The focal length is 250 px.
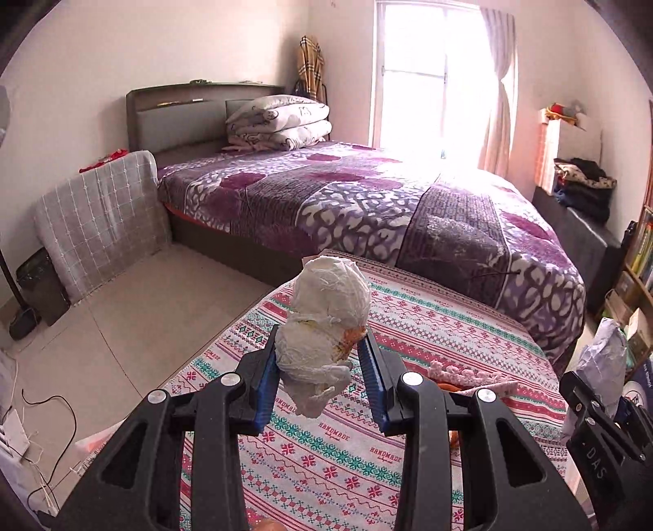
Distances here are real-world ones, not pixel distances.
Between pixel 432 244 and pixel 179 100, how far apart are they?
1.712 meters

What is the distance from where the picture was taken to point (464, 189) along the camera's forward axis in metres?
0.869

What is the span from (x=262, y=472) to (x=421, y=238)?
0.528 metres

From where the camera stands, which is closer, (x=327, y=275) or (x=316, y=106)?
(x=327, y=275)

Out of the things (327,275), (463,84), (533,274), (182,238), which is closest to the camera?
(327,275)

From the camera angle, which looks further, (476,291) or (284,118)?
(284,118)

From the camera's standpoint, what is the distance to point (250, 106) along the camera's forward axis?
1339 mm

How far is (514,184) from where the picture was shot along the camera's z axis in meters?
1.773

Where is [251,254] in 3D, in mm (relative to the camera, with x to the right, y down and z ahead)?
(-240, -54, 836)

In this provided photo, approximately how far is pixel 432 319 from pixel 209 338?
63.2 centimetres

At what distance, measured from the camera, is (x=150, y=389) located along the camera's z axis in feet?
1.695

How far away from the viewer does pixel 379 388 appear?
7.4 cm

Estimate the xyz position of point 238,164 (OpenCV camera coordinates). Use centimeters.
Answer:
(-42.3, -53.9, 115.0)

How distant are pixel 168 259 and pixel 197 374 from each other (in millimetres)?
939

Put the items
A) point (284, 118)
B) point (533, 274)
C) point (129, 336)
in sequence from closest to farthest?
point (533, 274) < point (129, 336) < point (284, 118)

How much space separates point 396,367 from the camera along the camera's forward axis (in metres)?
0.084

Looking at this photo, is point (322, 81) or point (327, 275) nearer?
point (327, 275)

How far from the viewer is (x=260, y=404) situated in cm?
7.0

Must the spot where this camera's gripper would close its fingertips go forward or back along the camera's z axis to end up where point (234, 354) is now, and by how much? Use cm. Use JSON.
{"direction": "forward", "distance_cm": 21.6}

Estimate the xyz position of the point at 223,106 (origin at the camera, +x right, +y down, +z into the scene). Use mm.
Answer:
(-718, -1203, 1457)

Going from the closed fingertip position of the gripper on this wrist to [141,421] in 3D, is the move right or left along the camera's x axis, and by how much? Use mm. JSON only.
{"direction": "left", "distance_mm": 53}

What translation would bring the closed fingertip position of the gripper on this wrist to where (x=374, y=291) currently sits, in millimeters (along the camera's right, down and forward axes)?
(102, 4, 343)

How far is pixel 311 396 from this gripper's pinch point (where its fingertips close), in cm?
4.2

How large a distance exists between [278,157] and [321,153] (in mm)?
298

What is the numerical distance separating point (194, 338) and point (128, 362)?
0.246 m

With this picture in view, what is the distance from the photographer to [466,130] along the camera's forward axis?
73.56 inches

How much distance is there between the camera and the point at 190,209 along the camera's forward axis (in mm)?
907
